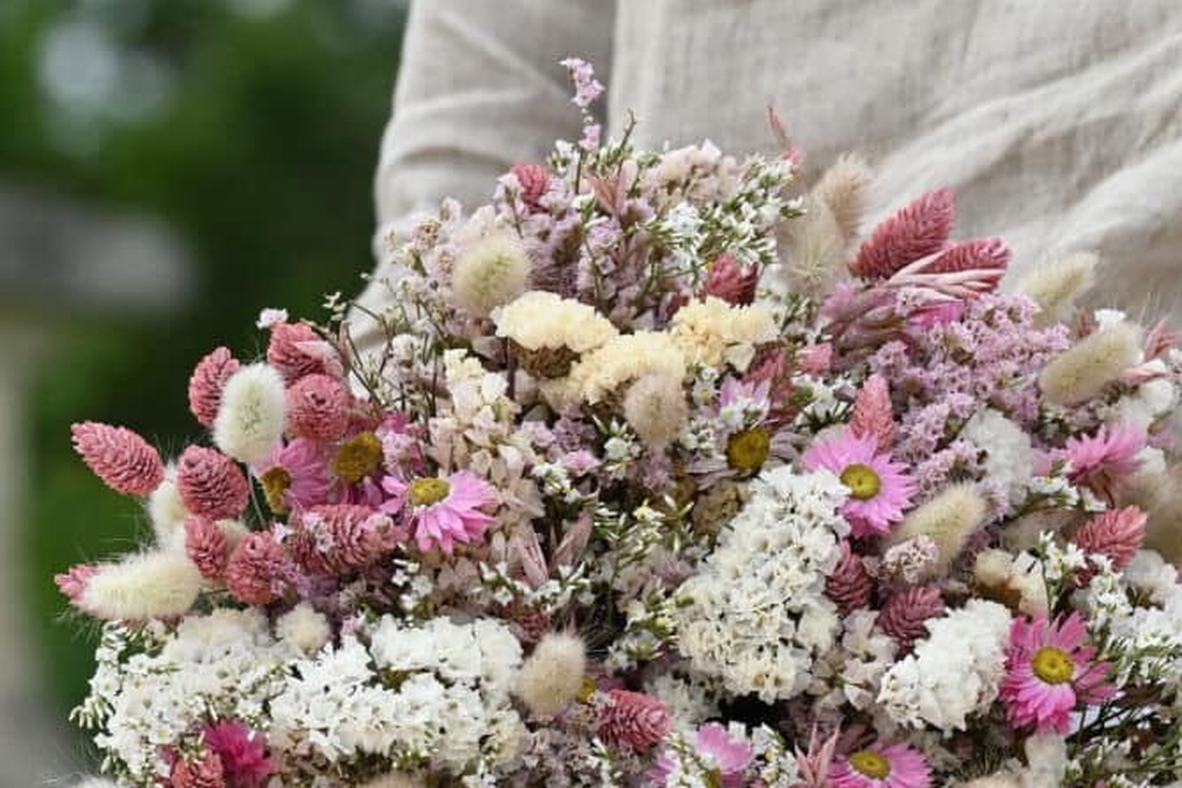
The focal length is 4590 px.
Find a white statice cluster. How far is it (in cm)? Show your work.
Pixel: (404, 696)
Endpoints: (268, 716), (514, 677)
Size in pixels = √((514 - 268)² + (716 - 677)²) = 249 px
True size ≈ 5.7 cm
Distance = focal length · true size / size in pixels = 4590 · 5.7 / 249 = 105.1 cm
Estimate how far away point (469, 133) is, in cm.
138.4
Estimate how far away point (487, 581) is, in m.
1.067
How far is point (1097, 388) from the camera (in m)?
1.105
